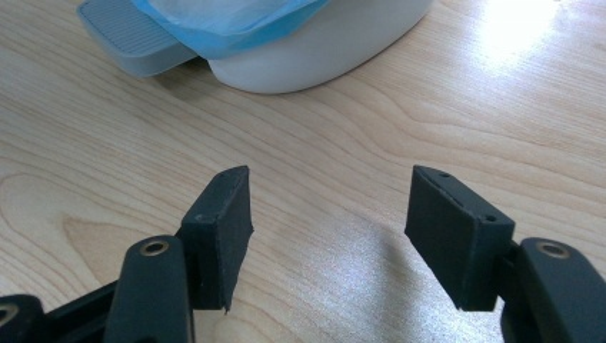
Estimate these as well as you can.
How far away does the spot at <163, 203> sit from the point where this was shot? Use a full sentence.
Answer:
The camera is separated from the spot at <163, 203> by 12.8 cm.
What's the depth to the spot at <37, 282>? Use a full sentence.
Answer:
Measured from the camera, the spot at <37, 282> is 11.2 cm away.
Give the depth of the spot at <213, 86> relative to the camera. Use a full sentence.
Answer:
The depth of the spot at <213, 86> is 16.6 cm.
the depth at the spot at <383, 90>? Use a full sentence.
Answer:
The spot at <383, 90> lies at roughly 16.1 cm from the camera.
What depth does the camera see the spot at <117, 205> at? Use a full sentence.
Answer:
The camera sees the spot at <117, 205> at a depth of 12.9 cm.
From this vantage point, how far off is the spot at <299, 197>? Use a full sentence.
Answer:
Looking through the camera, the spot at <299, 197> is about 12.9 cm away.
